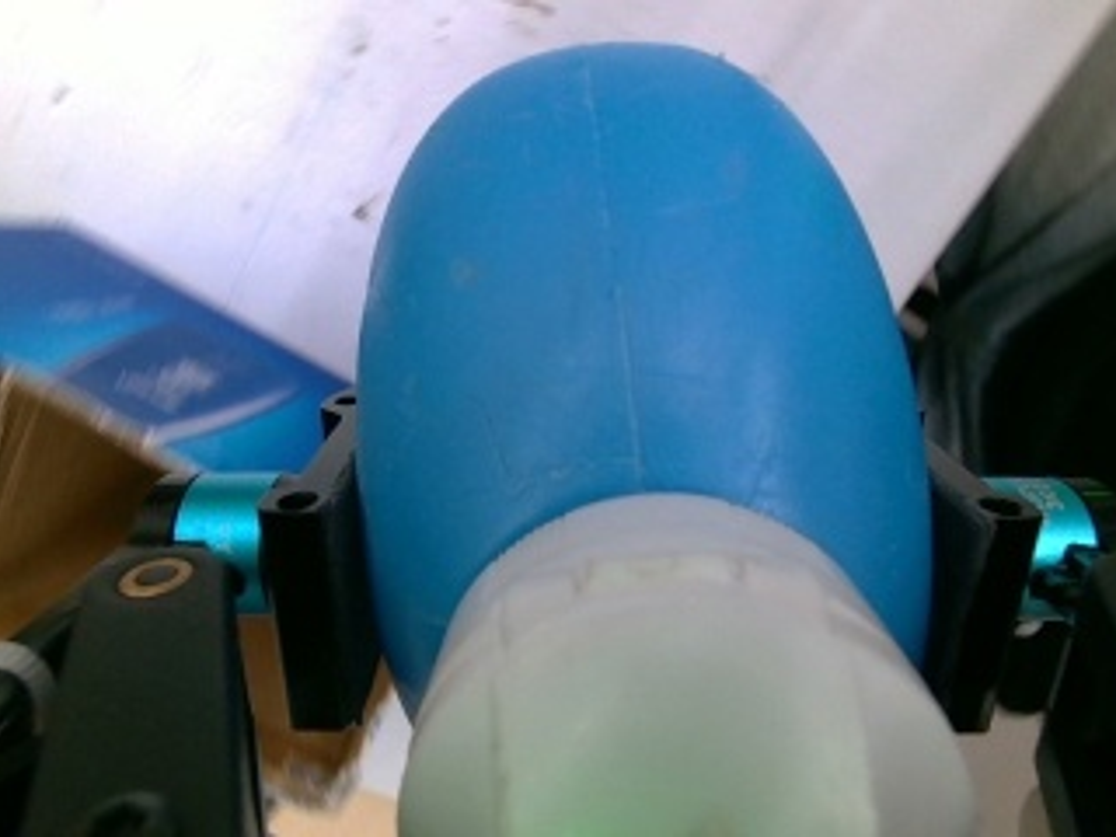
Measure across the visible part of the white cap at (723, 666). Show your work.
Real size ≈ 3.6 cm
Opposite edges: (437, 666), (908, 666)
Size in pixels = 908 - 437 = 471 px
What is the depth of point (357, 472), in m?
0.088
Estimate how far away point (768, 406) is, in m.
0.077
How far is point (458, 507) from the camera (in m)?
0.078
